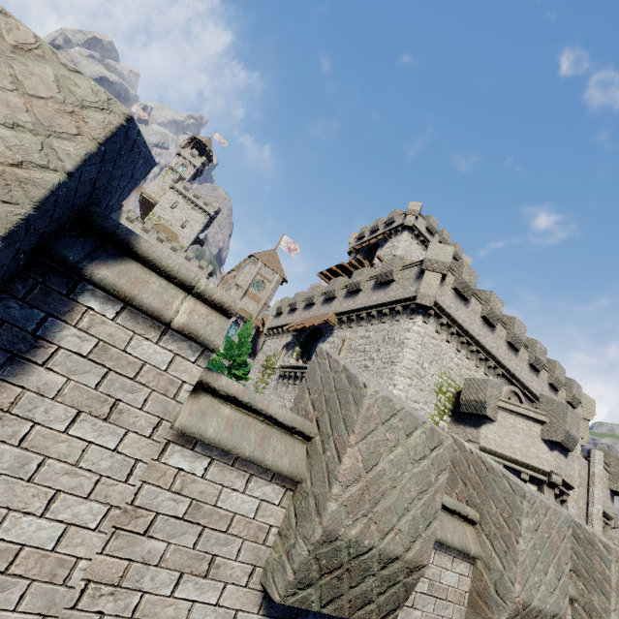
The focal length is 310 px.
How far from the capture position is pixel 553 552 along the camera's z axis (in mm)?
4063

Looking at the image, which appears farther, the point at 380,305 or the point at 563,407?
the point at 380,305

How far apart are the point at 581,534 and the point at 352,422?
603 cm

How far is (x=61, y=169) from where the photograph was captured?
176 cm

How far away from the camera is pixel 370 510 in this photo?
2602 mm

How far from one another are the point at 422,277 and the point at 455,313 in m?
2.76

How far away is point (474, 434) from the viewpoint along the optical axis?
1516 cm

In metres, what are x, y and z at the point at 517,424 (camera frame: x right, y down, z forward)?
(10.04, 5.55, 14.90)

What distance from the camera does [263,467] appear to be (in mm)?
2631

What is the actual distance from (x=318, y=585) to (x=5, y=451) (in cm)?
237

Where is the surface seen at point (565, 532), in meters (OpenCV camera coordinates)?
(3.56, 3.10, 4.30)

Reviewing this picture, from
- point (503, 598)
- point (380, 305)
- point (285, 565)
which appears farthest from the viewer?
point (380, 305)

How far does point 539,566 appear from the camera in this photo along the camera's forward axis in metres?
3.84

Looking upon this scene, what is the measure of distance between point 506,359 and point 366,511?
21.0 m

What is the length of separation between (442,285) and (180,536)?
682 inches

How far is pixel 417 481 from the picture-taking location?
2935 millimetres

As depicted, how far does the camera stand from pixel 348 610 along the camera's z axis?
2601 millimetres

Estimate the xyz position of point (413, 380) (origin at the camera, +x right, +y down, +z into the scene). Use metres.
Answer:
(5.16, 3.52, 15.39)

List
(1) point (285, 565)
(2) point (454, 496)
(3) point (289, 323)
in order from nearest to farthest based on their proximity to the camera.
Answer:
(1) point (285, 565)
(2) point (454, 496)
(3) point (289, 323)

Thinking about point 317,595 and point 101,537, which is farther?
point 317,595

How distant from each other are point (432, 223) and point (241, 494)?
3711 cm

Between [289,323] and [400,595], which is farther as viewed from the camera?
[289,323]

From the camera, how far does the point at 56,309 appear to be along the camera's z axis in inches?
81.6
